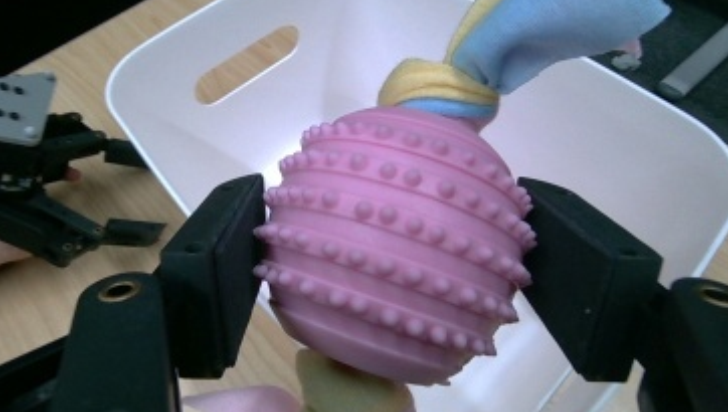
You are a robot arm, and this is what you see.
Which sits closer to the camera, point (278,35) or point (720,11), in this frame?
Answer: point (278,35)
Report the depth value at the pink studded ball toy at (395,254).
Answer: 7 cm
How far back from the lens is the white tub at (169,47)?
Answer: 24 cm
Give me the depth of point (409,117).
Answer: 8 cm
